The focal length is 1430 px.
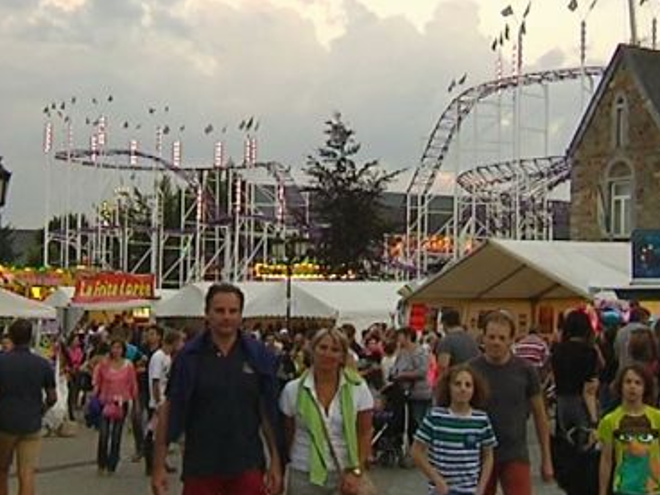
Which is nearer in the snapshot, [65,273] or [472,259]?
[472,259]

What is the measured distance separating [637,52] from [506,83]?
13116mm

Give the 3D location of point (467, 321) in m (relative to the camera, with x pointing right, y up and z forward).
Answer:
(2.80, -1.52, 29.28)

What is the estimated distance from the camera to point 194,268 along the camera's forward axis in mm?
72168

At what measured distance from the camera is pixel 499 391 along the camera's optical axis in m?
8.53

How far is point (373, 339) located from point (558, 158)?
39.5m

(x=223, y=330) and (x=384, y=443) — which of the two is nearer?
(x=223, y=330)

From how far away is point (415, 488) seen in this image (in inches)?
584

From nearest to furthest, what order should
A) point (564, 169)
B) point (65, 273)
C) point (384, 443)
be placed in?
point (384, 443)
point (65, 273)
point (564, 169)

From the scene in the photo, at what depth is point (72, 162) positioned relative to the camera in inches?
2980

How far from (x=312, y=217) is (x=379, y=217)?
645 centimetres

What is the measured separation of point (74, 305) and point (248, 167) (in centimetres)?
3084

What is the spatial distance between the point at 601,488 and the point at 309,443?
7.11ft

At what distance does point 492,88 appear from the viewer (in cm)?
6176

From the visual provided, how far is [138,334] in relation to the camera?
27553 mm

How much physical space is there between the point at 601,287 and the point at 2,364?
16.5 meters

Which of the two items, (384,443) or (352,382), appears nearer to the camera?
(352,382)

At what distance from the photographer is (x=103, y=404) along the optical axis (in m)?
16.1

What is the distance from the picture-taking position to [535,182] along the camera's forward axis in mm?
63119

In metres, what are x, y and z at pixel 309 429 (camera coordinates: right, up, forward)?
(-0.11, -0.96, 7.52)

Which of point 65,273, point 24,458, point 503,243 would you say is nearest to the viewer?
point 24,458

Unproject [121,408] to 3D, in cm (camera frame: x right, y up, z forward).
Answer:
(-234, -180, 1606)

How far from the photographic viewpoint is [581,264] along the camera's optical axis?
27.0 m
